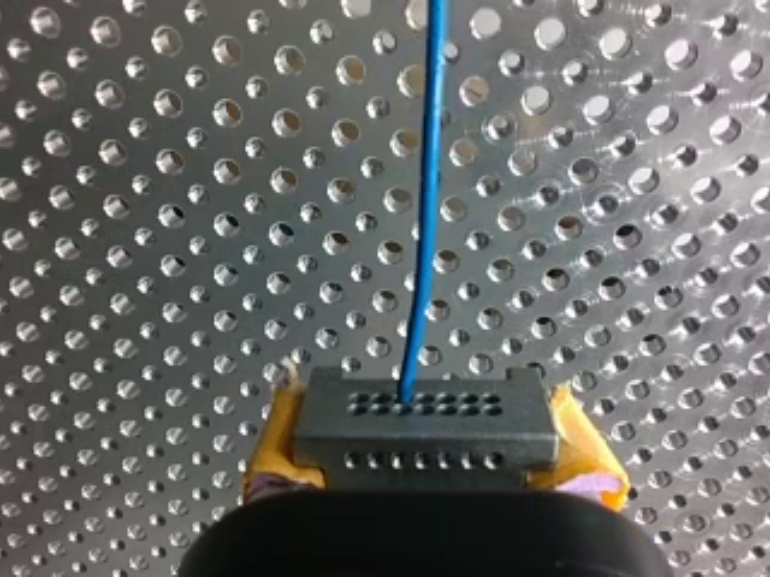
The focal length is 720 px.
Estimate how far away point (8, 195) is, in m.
0.27
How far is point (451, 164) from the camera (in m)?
0.24
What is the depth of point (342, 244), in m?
0.27
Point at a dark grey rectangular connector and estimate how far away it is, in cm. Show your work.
Position in the image: (463, 438)
Edges: (297, 428), (554, 431)
Size in the image = √((554 − 297)² + (431 − 428)²) = 257 px
True size ≈ 4.1 cm
Depth = focal length × true size / size in the image = 720 × 4.1 / 257 = 11.5 cm
